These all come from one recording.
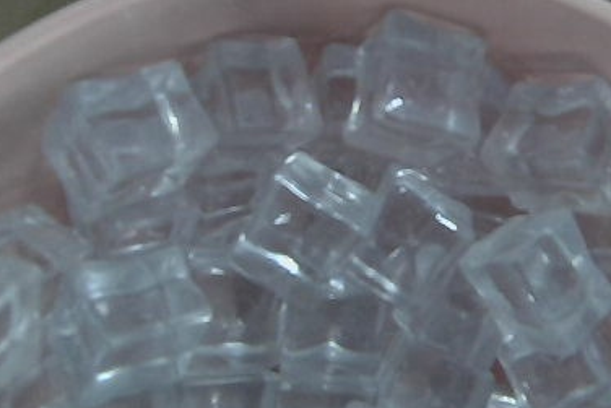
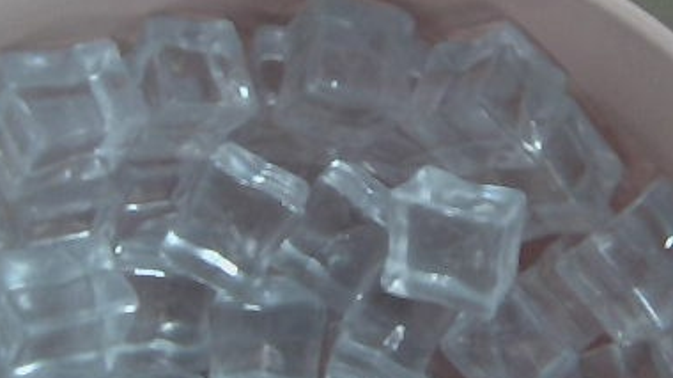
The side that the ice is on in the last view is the right.
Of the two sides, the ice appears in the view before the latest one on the left.
